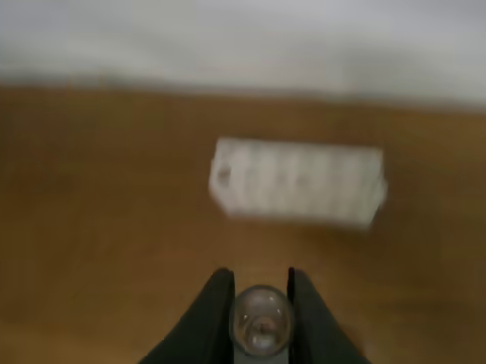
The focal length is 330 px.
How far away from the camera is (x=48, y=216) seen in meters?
0.49

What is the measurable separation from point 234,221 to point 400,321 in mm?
222

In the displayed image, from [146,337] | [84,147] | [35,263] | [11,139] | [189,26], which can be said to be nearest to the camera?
[146,337]

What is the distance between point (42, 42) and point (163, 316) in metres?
0.45

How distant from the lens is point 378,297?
0.36 meters

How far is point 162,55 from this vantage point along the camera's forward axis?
0.48 metres

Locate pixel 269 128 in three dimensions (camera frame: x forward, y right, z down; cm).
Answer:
(47.1, 3.8, -7.7)

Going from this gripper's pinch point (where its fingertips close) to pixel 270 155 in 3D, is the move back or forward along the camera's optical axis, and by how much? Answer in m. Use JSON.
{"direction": "forward", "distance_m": 0.256}

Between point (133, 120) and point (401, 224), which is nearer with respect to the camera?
point (401, 224)

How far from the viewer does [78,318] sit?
1.366ft

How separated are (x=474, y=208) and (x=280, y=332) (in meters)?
0.40

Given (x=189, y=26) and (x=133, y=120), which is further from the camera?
(x=133, y=120)

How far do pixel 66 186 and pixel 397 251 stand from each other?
0.46 meters

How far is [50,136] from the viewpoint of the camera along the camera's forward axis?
54.7cm

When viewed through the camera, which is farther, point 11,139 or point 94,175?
point 11,139

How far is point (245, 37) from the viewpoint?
0.42 meters

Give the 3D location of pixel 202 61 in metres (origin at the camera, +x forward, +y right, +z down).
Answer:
(0.476, -0.058, -0.173)

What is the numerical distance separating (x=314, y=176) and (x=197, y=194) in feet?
0.59

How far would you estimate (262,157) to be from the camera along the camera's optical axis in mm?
355

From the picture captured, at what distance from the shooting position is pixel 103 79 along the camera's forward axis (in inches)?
22.61

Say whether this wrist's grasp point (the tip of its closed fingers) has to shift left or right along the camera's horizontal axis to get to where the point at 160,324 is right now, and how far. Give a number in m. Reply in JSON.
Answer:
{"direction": "left", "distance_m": 0.103}

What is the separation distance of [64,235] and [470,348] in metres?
0.51

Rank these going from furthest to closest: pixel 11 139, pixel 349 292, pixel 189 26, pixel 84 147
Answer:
1. pixel 11 139
2. pixel 84 147
3. pixel 189 26
4. pixel 349 292

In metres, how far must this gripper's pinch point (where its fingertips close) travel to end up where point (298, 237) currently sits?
0.31

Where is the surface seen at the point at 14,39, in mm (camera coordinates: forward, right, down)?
(532, -353, -221)

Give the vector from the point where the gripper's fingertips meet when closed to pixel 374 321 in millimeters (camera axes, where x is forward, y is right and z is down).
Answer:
(250, 137, 121)

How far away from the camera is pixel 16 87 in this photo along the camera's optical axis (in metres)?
0.61
